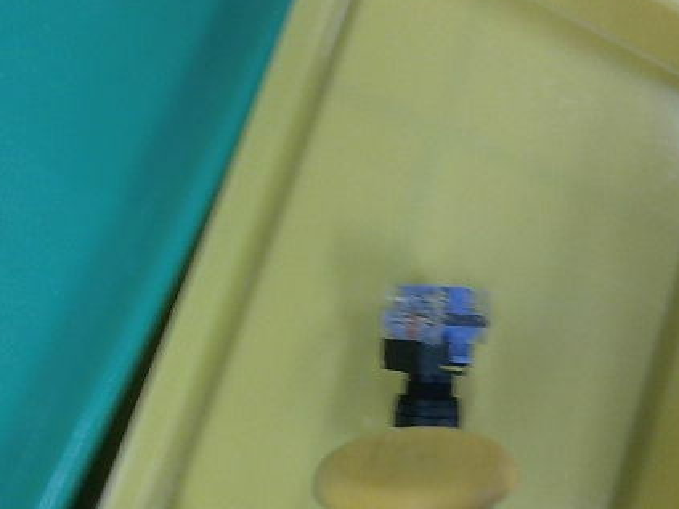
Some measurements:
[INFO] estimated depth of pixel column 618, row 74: 0.376 metres
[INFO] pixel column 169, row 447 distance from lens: 0.280 metres
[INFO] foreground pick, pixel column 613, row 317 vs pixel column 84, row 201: pixel column 84, row 201
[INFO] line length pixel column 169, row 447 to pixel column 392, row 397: 0.102 metres
